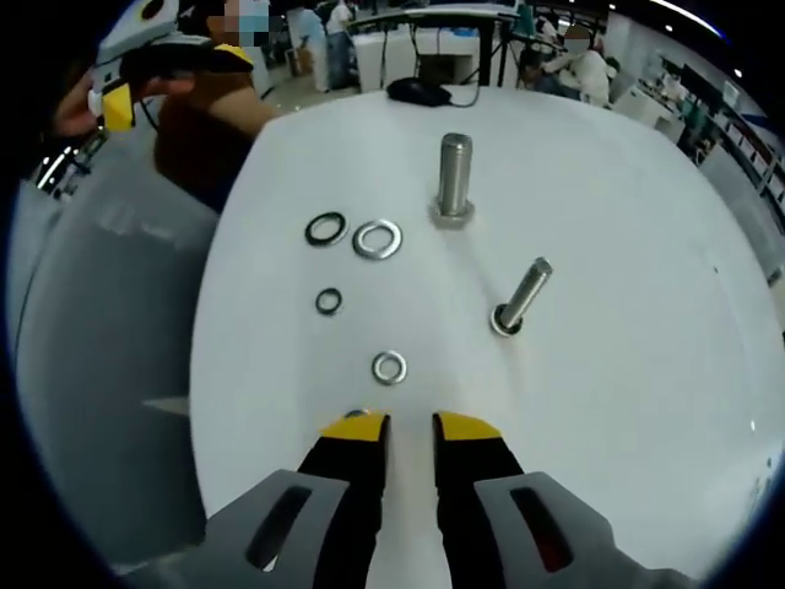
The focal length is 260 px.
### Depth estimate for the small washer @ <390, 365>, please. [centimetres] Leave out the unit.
14.1

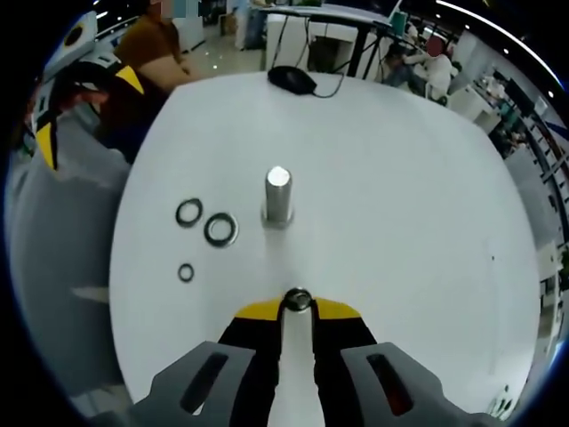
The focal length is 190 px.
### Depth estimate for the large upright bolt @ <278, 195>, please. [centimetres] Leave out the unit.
13.8

